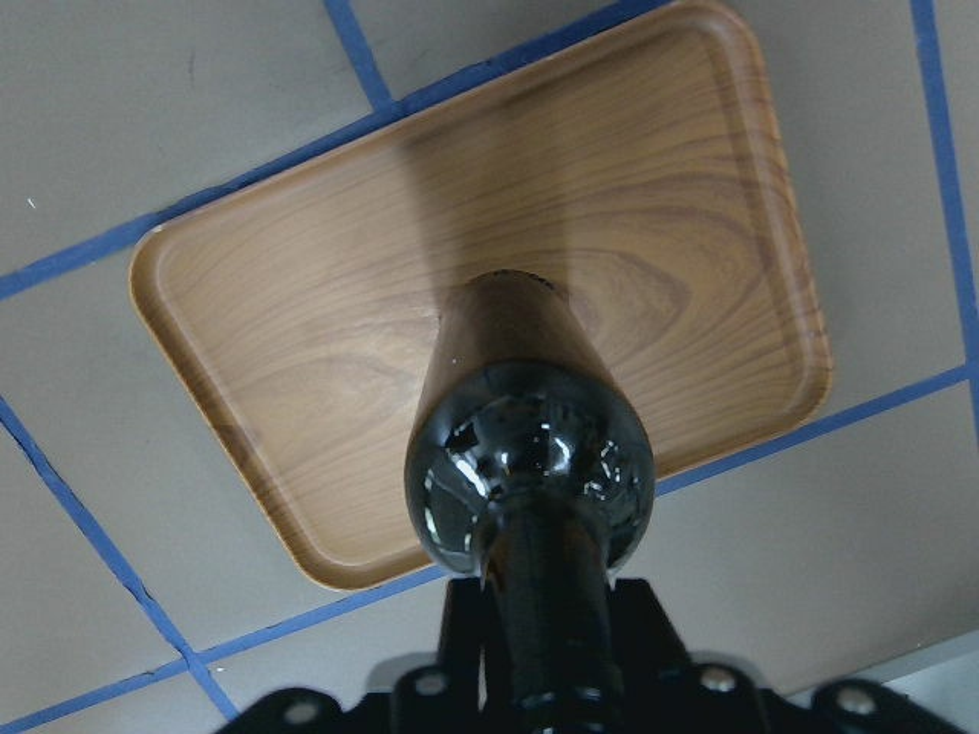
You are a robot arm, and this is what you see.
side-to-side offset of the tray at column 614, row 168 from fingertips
43 mm right
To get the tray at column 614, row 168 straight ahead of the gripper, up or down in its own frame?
Up
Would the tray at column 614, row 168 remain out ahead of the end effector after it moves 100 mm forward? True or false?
True
